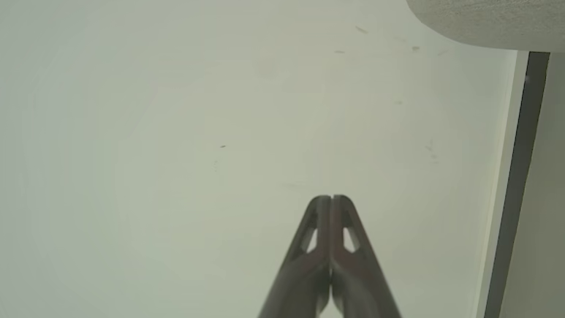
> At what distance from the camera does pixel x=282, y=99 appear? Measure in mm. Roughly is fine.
628
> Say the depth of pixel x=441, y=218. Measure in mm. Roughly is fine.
680
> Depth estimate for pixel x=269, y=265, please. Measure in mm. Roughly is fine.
746
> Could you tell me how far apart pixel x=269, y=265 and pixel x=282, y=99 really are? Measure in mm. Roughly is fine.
347
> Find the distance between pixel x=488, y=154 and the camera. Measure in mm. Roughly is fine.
627
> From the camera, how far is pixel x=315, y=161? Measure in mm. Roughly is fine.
661
